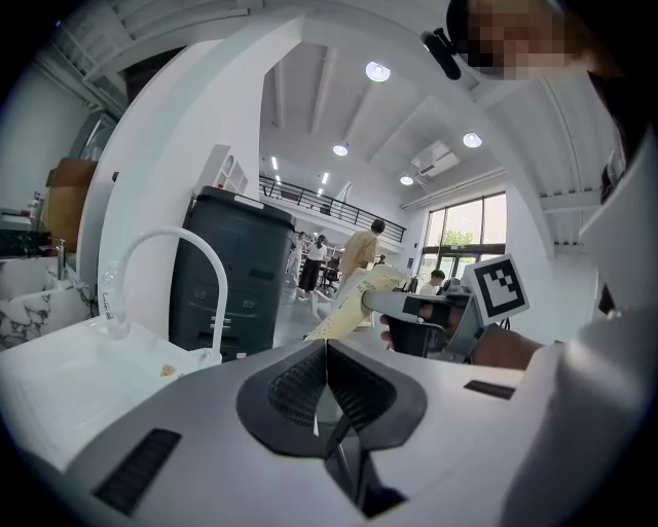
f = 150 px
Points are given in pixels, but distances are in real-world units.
- line length the point at (286, 180) to the point at (434, 234): 5.87 meters
- the point at (406, 239) observed depth: 5.77 meters
- the point at (434, 234) depth (from camera): 4.83 meters
- nearer the camera, the point at (327, 218) or the point at (400, 356): The point at (400, 356)
- the point at (253, 183) camera range: 2.73 meters
- lens-to-point at (325, 325) distance: 0.21 meters
- sensor-to-point at (286, 180) distance: 5.54 meters
